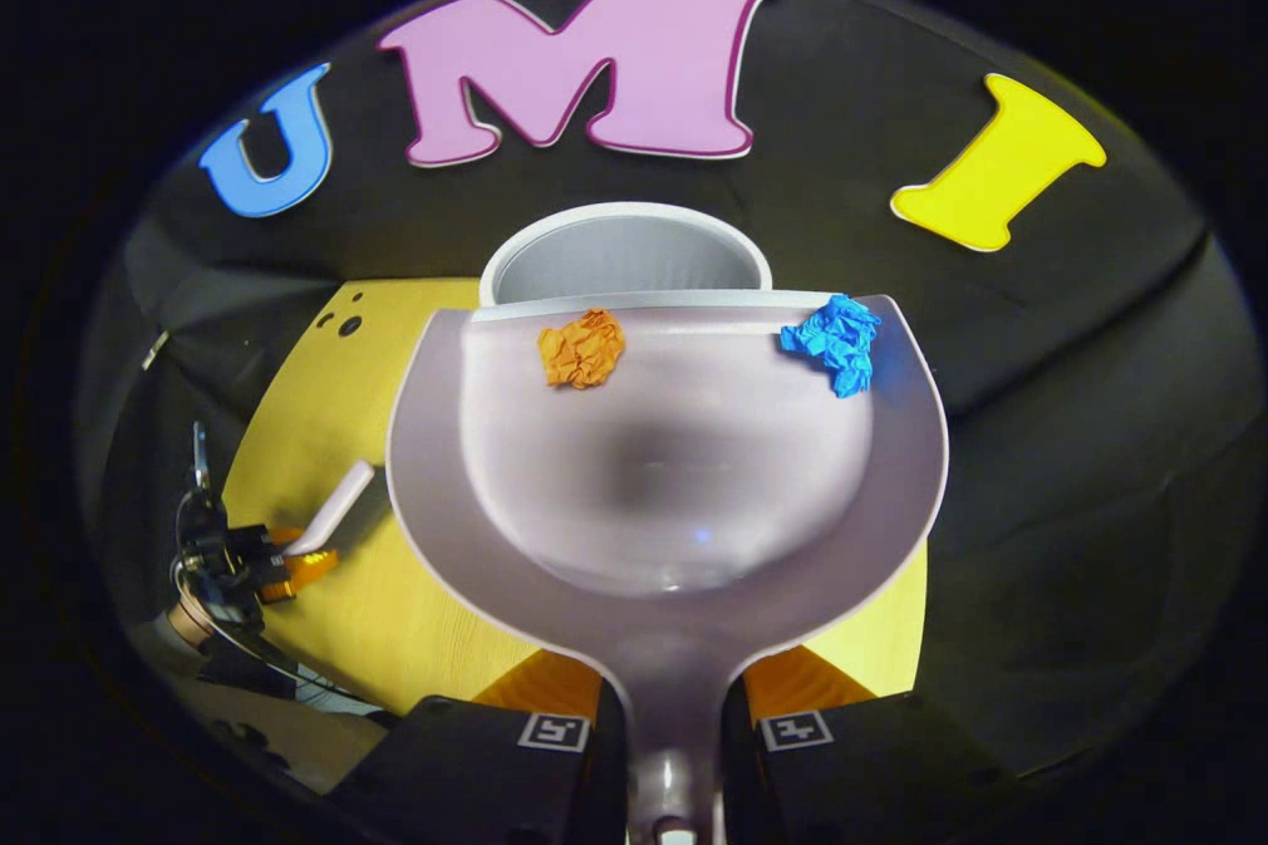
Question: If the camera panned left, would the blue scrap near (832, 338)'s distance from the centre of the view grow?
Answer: Yes.

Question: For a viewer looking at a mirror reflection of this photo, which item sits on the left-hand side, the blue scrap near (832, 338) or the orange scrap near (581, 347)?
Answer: The blue scrap.

